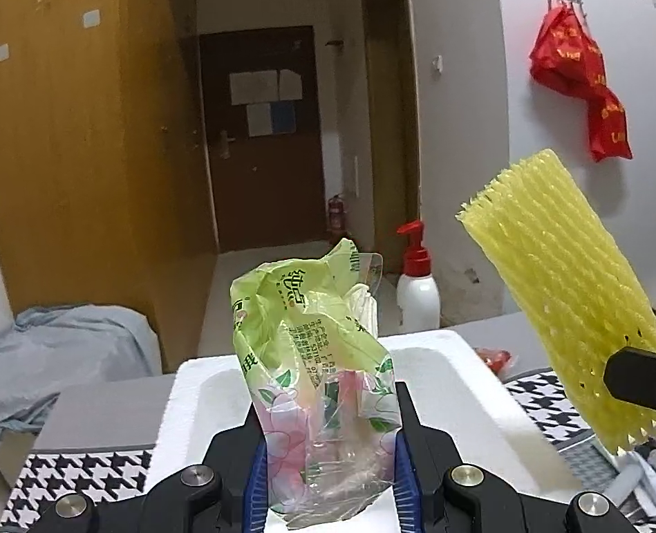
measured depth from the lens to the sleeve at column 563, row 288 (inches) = 5
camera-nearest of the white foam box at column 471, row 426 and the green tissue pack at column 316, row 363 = green tissue pack
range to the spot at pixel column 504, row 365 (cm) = 48
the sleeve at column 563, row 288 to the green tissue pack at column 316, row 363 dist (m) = 0.08
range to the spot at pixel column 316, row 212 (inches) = 158
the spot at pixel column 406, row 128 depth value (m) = 2.47
